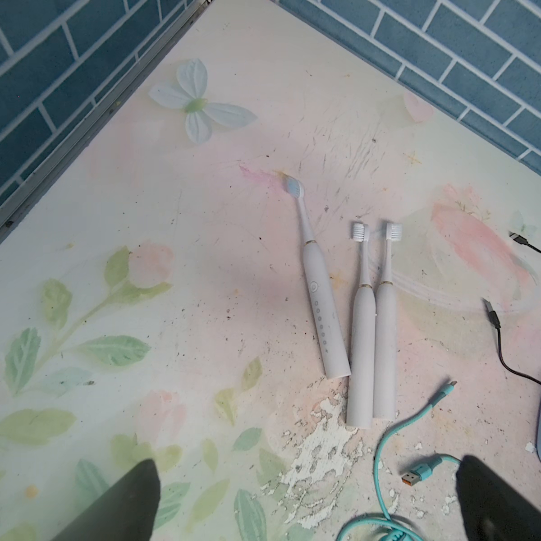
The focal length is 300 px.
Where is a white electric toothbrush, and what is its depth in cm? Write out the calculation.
Pixel: (385, 323)
Edges: (383, 419), (390, 222)
Apparent span = √((390 - 383)² + (419 - 222)²) = 197 px
Actual span ≈ 21.1 cm
Distance = focal length × actual span / apparent span = 300 × 21.1 / 197 = 32.1 cm
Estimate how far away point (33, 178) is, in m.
0.33
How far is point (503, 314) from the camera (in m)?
0.39
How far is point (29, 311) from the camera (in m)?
0.26
